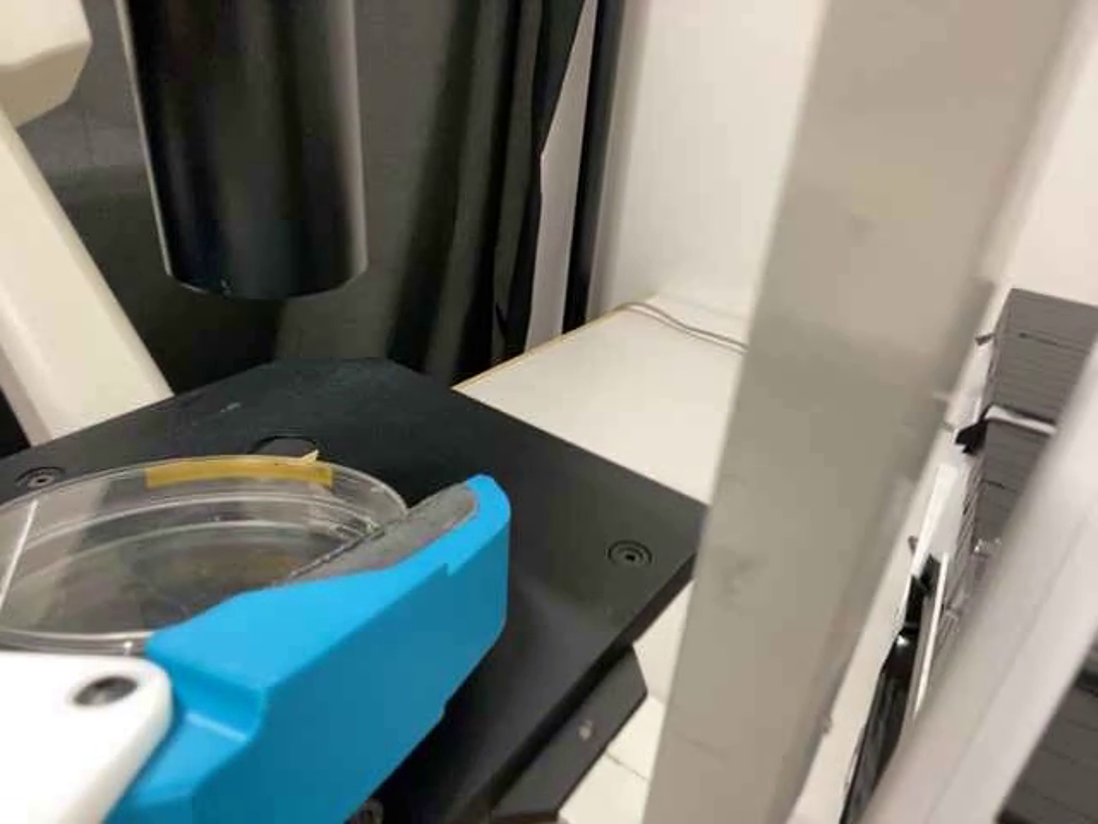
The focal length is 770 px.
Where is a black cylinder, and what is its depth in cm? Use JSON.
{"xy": [247, 153], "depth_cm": 14.9}
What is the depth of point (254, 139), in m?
0.149
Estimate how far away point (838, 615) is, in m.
0.110
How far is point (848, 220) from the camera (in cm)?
9.0
